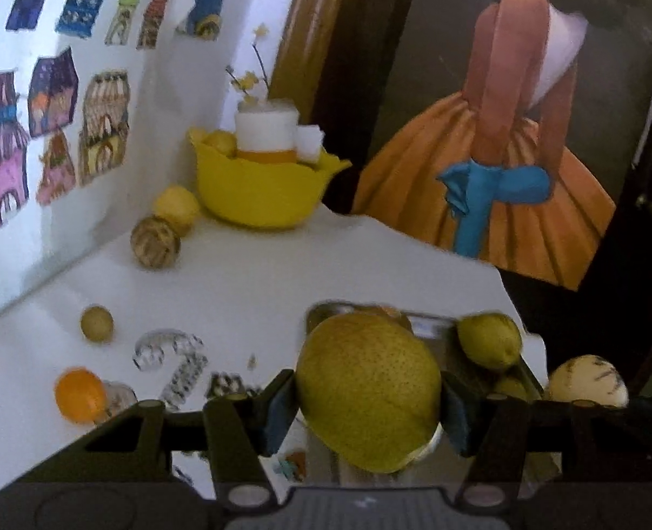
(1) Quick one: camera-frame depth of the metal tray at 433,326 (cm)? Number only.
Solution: 37.4
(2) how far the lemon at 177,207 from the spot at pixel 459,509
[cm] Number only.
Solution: 43.3
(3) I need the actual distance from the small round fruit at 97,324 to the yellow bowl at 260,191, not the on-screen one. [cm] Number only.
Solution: 25.4
